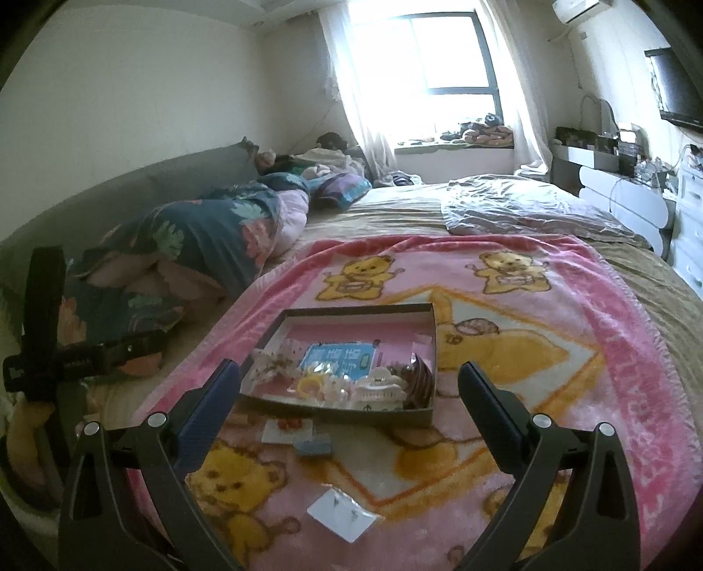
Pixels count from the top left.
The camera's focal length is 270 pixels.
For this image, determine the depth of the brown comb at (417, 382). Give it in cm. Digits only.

32.3

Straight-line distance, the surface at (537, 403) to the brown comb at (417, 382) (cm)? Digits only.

17.3

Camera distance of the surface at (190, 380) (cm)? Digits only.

44.9

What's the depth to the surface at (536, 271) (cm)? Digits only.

52.5

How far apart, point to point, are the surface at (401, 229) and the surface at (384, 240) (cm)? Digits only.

19.5

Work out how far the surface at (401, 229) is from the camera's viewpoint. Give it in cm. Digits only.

96.4

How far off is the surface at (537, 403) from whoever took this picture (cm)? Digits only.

26.7

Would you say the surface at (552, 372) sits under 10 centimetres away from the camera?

No

